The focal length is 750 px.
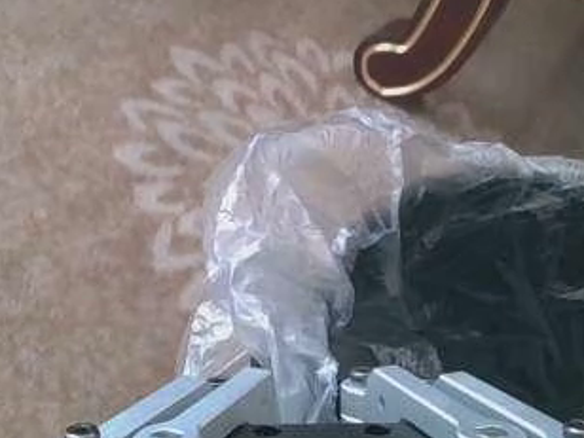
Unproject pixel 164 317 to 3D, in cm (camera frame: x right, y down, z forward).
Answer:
(-8.5, 6.5, 49.4)

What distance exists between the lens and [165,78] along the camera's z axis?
25.12 inches

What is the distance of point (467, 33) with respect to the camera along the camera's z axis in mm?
688

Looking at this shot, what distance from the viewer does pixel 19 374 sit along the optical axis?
16.93 inches

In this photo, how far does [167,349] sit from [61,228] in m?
0.11

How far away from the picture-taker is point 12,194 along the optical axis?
50.2 centimetres

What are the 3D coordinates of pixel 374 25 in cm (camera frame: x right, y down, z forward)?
(9.3, -21.9, 84.1)

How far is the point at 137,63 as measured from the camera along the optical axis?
63.5cm

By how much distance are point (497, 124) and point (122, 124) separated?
42.6 cm

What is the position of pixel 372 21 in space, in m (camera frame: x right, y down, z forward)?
(0.091, -0.224, 0.841)

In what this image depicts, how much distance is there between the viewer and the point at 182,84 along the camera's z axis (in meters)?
0.64

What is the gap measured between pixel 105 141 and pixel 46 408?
219 mm

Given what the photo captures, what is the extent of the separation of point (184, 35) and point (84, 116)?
0.16 m

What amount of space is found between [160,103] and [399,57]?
0.25 m

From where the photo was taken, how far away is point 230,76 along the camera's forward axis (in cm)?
67.6

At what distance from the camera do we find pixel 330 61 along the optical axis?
75.8 centimetres

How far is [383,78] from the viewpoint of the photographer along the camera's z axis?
2.426ft
